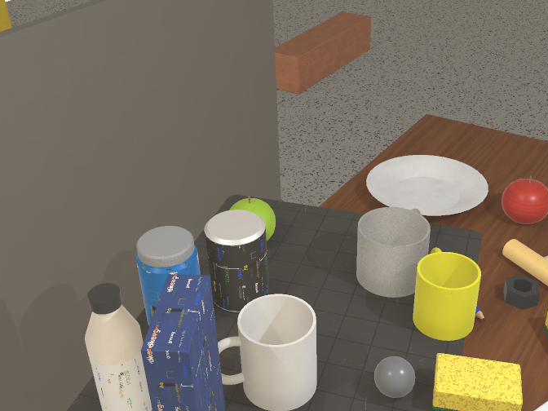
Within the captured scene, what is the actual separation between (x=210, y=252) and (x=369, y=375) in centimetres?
23.2

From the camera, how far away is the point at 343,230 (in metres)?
1.008

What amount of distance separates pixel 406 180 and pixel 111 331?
2.009 ft

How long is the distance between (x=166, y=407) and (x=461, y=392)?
301mm

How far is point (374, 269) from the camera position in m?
0.865

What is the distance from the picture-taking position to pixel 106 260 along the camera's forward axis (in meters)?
1.238

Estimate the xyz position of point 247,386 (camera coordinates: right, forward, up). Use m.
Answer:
(-0.028, 0.736, -0.192)

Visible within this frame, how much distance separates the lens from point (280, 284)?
2.983 feet

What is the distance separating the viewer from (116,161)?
1189 mm

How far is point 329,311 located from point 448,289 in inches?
6.26

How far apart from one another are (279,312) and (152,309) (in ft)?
0.512

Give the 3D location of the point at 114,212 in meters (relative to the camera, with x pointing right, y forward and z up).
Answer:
(-0.281, 1.220, -0.012)

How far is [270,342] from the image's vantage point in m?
0.781

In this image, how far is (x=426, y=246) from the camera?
2.817ft

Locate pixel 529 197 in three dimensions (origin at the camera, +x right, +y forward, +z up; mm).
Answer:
(355, 965, 11)

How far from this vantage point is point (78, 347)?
4.076ft

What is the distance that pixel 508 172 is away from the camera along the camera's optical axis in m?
1.130
